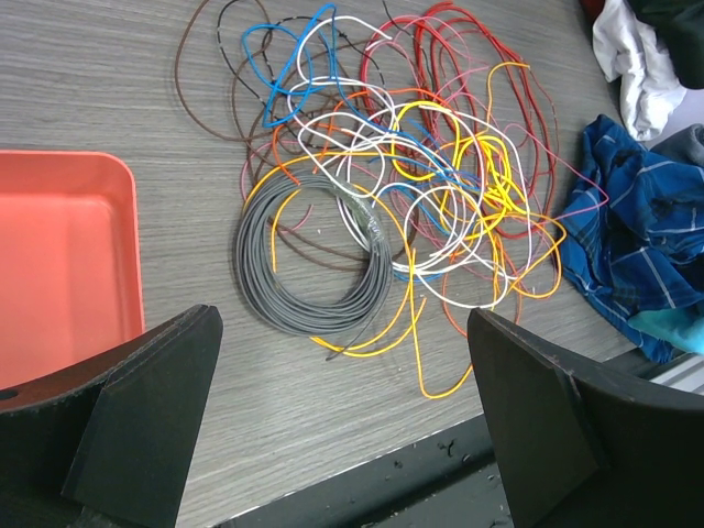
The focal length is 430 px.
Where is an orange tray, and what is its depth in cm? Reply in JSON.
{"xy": [69, 239], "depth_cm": 23.7}
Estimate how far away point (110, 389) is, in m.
0.081
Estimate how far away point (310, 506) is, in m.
0.296
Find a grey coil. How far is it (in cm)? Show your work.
Pixel: (294, 316)
Edge pixels: (312, 175), (312, 334)
Size in pixels = 334 - 175 = 159 px
True size: about 11.3 cm
Depth = focal length * true size / size in pixels = 430 * 11.3 / 159 = 30.6 cm
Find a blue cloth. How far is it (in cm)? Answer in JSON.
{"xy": [631, 250], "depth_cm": 48.1}
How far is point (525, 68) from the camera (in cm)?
51.7
